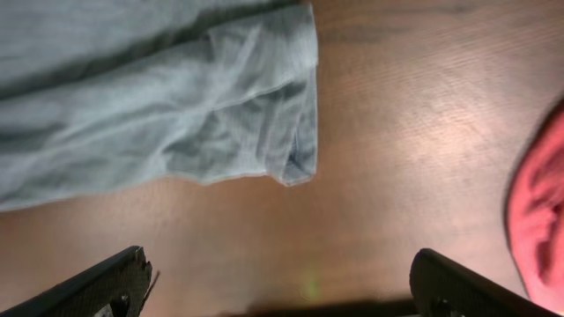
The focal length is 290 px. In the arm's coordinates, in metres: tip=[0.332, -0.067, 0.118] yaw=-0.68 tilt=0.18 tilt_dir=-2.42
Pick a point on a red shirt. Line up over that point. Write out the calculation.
Red shirt: at (538, 219)
Where the gripper would land: (285, 109)
Error right in the image ≈ 0.218 m
Error up in the image ≈ -0.100 m
Image right, in the arm's axes = (cos(yaw), sin(yaw)) = (cos(-0.68), sin(-0.68)) = (0.778, -0.629)
Image up, in the arm's axes = (-sin(yaw), cos(yaw)) = (0.629, 0.778)
Move = error right × image right + error up × image up = 0.218 × (0.778, -0.629) + (-0.100) × (0.629, 0.778) = (0.107, -0.215) m
New position = tip + move = (0.332, -0.067) + (0.107, -0.215) = (0.439, -0.282) m
Distance to move = √(0.107² + (-0.215)²) = 0.240 m
Lined up before the move (within 0.02 m)? 0.240 ≥ 0.02, so no
